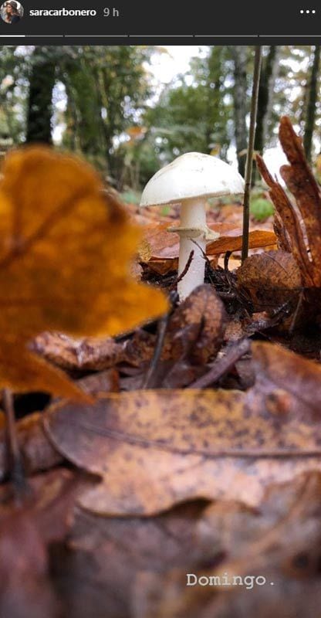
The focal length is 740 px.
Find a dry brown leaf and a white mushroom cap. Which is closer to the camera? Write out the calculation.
Dry brown leaf: at (224, 243), depth: about 53.3 cm
White mushroom cap: at (192, 180), depth: about 46.1 cm
Depths: 46.1 < 53.3
Answer: white mushroom cap
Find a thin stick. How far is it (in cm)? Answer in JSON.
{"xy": [251, 153], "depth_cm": 43.4}
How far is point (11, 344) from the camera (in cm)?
27.0
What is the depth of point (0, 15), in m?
0.45
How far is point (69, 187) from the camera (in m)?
0.25
